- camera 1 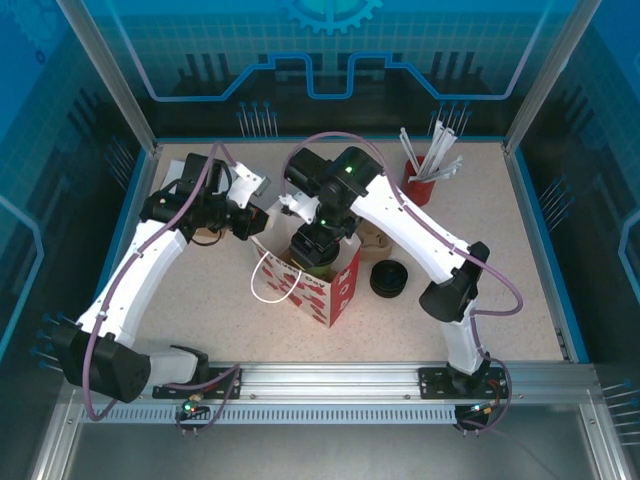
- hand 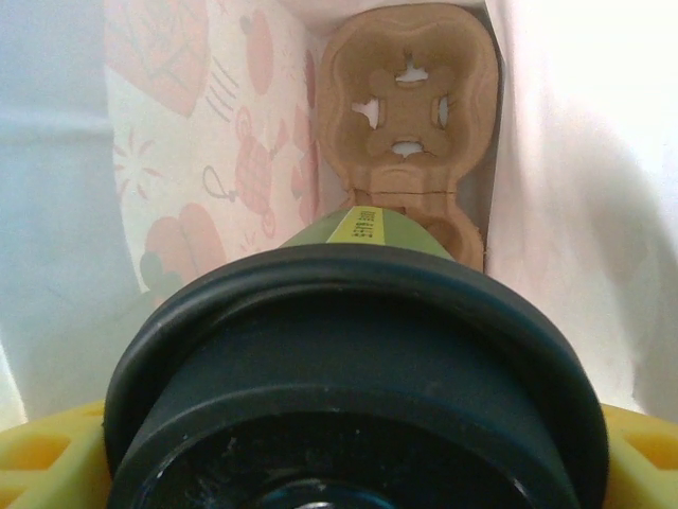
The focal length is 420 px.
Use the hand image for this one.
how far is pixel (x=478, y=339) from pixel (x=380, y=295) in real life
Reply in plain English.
It comes to 1.6cm.
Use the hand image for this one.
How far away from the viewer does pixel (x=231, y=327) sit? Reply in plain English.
6.2cm, roughly.
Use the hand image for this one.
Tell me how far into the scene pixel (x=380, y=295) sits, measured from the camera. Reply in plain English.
Pixel (x=380, y=295) sits about 5.9cm away.
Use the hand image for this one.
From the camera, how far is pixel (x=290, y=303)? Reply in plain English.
It's roughly 6.1cm from the lens.
